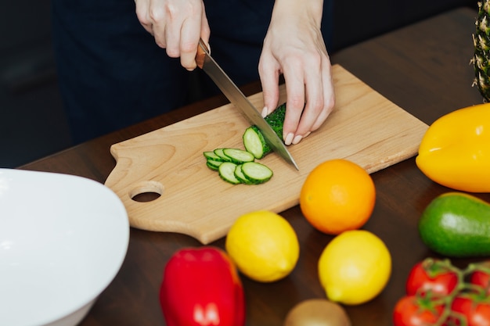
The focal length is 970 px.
the orange est. width (centimetres): 7.6
farther one between the knife and the lemon located at column 354, row 267: knife
d(the orange located at column 337, row 196, the knife located at column 241, row 102) (centimetres): 23.1
the lemon located at column 354, row 267 width (centimetres): 6.8
the tomato located at column 432, row 277 longest dimension (centimetres): 4.7
